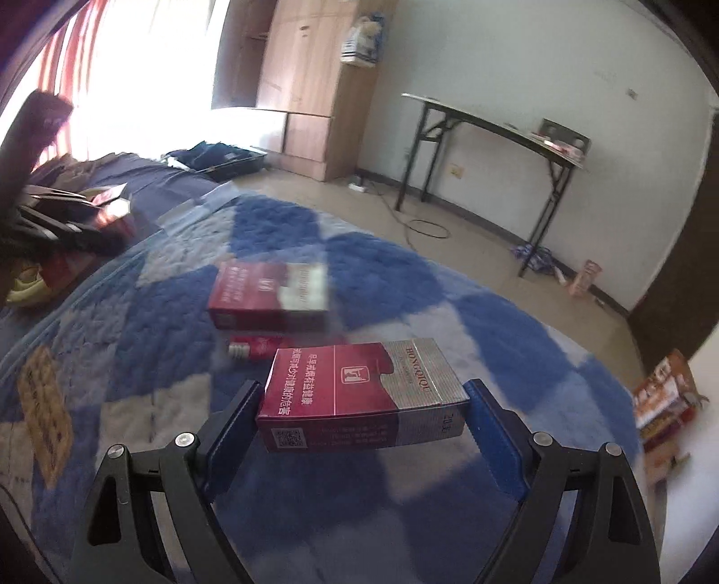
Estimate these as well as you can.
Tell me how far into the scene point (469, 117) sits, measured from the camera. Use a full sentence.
The camera is separated from point (469, 117) by 1.098 metres.

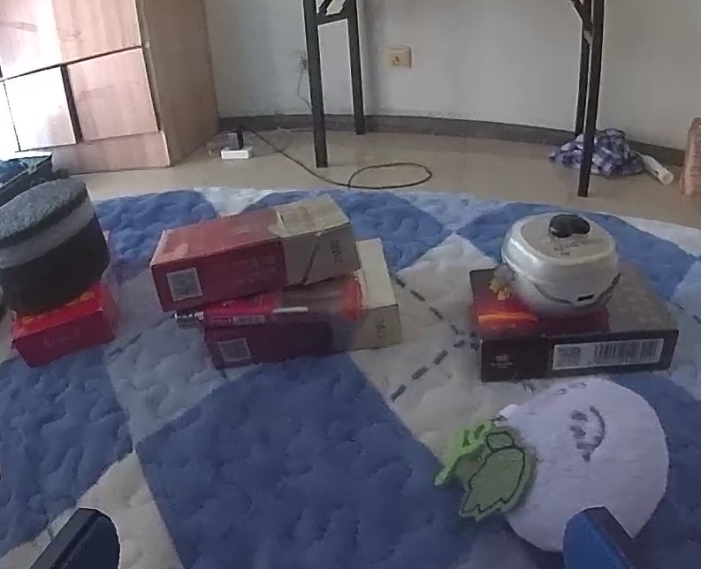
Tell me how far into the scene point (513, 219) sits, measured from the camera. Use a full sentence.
The camera is separated from point (513, 219) by 0.328 metres.

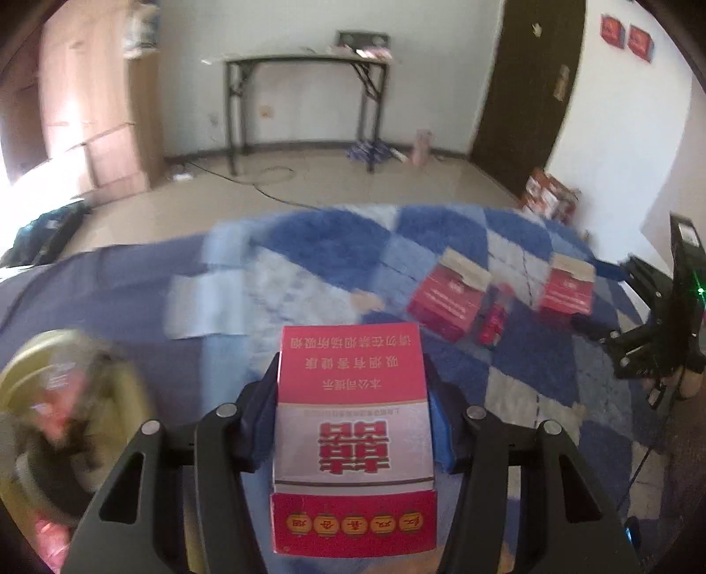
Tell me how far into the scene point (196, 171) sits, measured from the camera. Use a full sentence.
The camera is separated from point (196, 171) by 1.358 metres.

